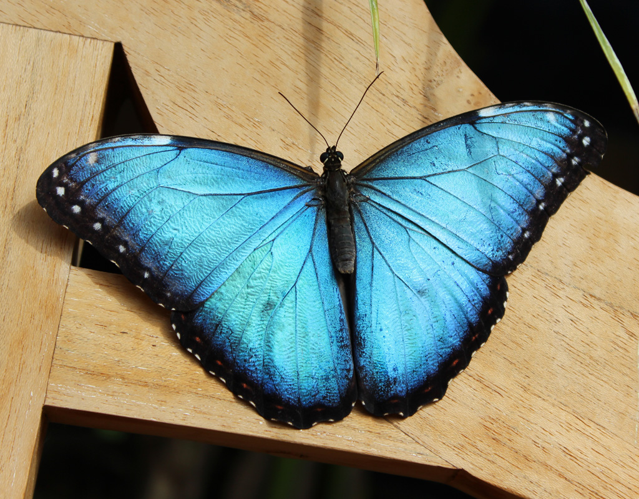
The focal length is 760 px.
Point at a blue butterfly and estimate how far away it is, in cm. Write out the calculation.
Position in the image: (309, 236)
Edge pixels: (55, 221), (538, 236)
Apparent size = sqrt((538 - 55)^2 + (236 - 221)^2) = 483 px
Actual size ≈ 9.6 cm
Depth = focal length * actual size / apparent size = 760 * 9.6 / 483 = 15.1 cm
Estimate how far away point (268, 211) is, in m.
0.153
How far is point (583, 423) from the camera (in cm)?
14.6
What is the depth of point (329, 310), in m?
0.150
